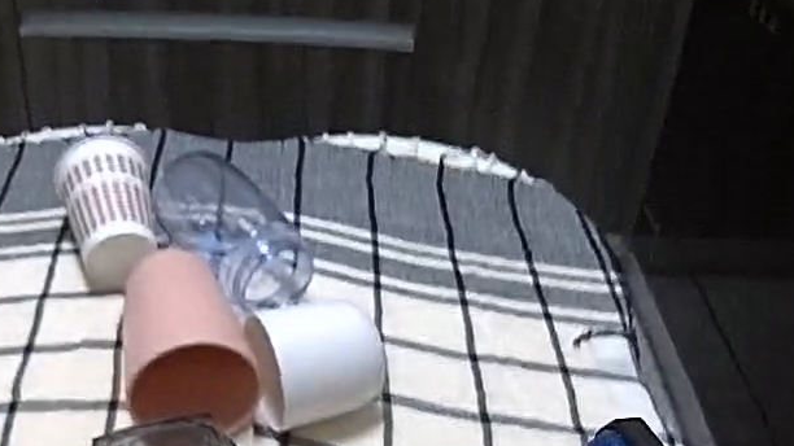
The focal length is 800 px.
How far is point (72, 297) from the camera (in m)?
0.545
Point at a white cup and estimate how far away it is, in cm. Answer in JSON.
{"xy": [319, 357], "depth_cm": 42.6}
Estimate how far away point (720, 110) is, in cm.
95.8
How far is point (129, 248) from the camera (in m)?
0.538
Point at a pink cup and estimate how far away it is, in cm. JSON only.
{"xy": [190, 362], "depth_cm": 42.6}
